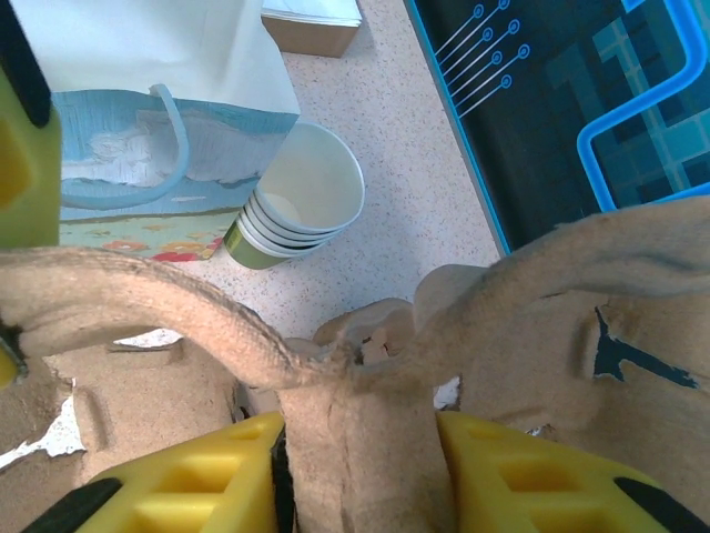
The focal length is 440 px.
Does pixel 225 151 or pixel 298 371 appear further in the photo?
pixel 225 151

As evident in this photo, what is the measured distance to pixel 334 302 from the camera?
49.6 cm

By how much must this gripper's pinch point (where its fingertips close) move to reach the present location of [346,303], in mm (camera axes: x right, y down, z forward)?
(-13, 3, 410)

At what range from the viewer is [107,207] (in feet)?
0.828

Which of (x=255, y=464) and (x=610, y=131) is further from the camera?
(x=610, y=131)

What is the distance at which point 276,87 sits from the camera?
0.696 feet

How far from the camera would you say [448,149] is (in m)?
0.641

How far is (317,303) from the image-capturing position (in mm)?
486

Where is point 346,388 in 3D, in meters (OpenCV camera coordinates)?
(-0.001, 0.017, 0.064)

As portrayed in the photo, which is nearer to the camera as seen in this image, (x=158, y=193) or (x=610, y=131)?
(x=158, y=193)

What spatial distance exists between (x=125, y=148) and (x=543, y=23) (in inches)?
21.48

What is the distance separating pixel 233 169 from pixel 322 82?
0.365m

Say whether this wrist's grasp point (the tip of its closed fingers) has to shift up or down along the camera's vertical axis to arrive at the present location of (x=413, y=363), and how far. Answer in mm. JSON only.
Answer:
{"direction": "up", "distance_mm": 21}

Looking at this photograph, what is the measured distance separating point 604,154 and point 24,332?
1.957ft

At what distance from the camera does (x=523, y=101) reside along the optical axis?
59.1 cm

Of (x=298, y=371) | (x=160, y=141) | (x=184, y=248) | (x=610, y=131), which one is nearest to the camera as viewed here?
(x=298, y=371)

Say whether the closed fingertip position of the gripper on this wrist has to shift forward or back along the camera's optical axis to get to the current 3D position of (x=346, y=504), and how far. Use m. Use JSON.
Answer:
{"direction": "back", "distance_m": 0.029}

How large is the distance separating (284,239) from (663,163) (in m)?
0.430

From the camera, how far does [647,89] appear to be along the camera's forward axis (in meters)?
0.470

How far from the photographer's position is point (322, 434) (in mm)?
65

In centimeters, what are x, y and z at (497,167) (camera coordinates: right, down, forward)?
(21.2, -15.6, 65.2)

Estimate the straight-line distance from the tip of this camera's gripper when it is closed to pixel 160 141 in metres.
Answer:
0.179

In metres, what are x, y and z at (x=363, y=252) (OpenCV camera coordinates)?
(0.008, -0.022, 0.530)

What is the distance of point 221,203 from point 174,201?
0.107 feet

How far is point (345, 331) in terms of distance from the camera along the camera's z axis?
1.262ft

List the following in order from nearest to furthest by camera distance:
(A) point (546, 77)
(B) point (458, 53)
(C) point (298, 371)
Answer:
(C) point (298, 371)
(A) point (546, 77)
(B) point (458, 53)

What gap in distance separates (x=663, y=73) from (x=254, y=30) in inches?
17.85
